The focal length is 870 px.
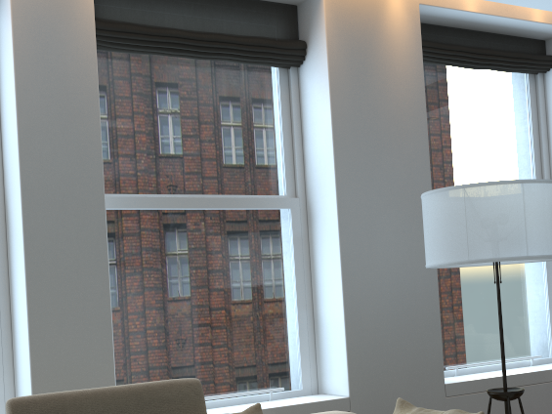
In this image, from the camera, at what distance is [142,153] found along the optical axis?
4.77 metres

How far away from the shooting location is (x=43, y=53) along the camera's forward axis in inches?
165

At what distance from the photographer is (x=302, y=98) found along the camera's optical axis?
5.23 m

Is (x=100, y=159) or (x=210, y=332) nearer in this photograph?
(x=100, y=159)

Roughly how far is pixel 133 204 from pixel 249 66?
1131 mm

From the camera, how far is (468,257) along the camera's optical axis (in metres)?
3.97

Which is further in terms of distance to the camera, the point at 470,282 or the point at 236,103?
the point at 470,282

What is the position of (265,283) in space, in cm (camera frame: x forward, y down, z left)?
(500, 44, 6)

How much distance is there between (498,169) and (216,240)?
2277 millimetres

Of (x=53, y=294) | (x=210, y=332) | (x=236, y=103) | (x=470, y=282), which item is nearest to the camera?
(x=53, y=294)

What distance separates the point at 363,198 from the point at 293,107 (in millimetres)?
713

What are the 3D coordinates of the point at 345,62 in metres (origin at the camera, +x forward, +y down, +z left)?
(5.05, -0.83, -0.40)

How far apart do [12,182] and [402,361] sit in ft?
7.80

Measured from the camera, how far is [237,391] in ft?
15.8

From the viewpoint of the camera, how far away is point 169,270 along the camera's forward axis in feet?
15.5

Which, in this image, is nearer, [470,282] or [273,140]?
[273,140]

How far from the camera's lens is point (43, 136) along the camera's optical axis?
414 centimetres

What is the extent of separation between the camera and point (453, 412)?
11.5 feet

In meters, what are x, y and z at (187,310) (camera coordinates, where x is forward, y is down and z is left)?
(4.74, 0.57, 0.49)

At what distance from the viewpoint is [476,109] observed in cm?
602

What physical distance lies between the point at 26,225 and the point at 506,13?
3435mm

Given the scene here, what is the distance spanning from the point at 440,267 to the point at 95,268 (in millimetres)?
1753

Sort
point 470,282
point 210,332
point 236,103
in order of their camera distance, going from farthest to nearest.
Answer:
point 470,282 > point 236,103 > point 210,332
